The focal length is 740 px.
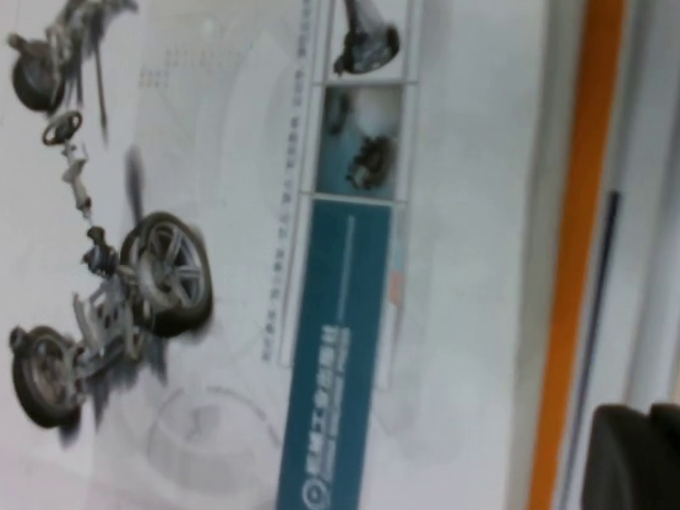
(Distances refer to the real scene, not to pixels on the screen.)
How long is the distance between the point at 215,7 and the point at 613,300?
0.133 metres

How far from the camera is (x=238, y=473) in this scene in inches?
7.77

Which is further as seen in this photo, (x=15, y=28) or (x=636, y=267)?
(x=15, y=28)

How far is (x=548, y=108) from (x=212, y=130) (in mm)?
93

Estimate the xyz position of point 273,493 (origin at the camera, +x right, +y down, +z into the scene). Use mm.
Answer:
(-17, 61, 192)

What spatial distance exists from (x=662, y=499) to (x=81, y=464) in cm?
18.0

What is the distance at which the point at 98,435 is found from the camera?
0.721 ft

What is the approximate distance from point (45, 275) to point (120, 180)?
4.0 centimetres

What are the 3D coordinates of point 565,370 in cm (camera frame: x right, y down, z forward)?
(5.0, 2.6, 16.5)

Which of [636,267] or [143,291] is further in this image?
[143,291]

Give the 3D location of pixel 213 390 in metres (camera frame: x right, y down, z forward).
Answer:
(-0.034, 0.037, 0.203)

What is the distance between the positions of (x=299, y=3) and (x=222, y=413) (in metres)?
0.111

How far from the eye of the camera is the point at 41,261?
0.769ft

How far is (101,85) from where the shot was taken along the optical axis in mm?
229

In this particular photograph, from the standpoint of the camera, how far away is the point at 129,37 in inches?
8.86

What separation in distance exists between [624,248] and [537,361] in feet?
0.114

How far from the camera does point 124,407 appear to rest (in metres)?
0.216

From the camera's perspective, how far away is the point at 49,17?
24.1cm

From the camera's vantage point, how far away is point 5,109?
0.246 metres

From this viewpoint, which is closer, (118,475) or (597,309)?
(597,309)

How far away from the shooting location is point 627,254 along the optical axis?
0.174m
